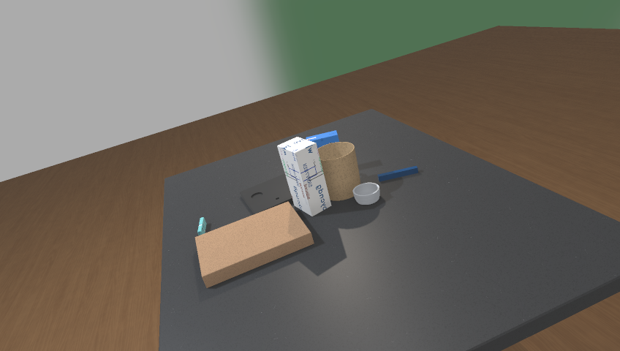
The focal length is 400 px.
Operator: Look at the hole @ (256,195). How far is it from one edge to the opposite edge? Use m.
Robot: Approx. 0.030 m
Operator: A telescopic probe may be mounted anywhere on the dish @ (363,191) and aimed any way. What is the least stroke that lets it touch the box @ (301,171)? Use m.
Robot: Approx. 0.052 m
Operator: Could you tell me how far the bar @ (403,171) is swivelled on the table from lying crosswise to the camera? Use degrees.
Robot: Approx. 3°
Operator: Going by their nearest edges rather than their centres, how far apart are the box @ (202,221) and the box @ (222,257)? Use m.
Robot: Approx. 0.029 m
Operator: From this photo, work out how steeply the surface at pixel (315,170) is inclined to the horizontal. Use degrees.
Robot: Approx. 90°
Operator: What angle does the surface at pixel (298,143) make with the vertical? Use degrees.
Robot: Approx. 90°
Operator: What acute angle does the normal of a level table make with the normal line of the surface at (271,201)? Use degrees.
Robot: Approx. 0°
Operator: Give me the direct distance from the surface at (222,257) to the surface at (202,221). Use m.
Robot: Approx. 0.189 m
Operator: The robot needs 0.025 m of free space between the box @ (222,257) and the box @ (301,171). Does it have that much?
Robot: No
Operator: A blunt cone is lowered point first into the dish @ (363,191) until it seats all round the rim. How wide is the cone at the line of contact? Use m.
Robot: Approx. 0.051 m
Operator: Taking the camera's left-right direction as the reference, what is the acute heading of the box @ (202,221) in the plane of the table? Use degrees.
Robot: Approx. 81°
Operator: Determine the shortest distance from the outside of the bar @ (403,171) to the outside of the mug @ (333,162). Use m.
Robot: Approx. 0.043 m
